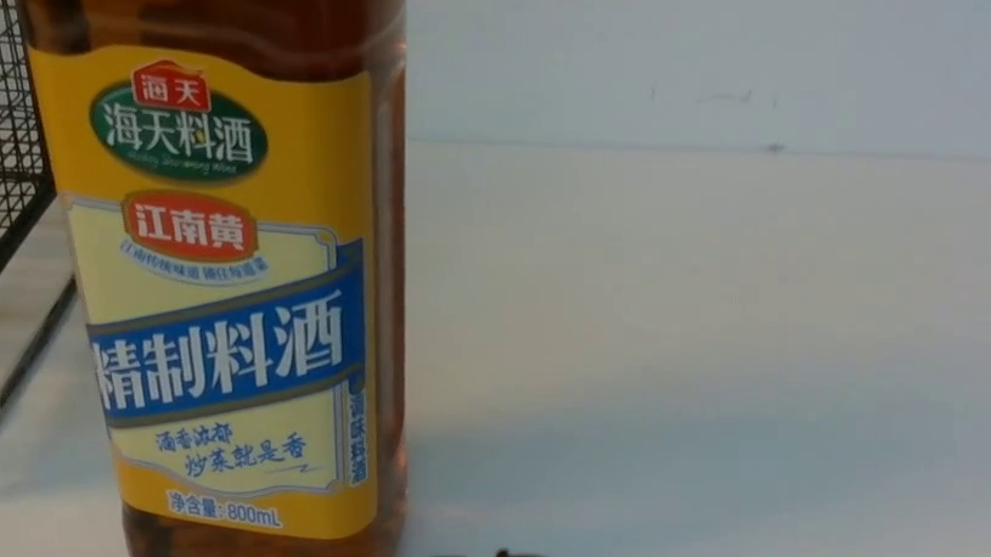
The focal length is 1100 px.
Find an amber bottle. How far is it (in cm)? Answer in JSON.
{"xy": [214, 3], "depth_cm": 21.4}
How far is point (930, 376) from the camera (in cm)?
43.3
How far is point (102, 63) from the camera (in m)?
0.225
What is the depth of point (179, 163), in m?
0.237
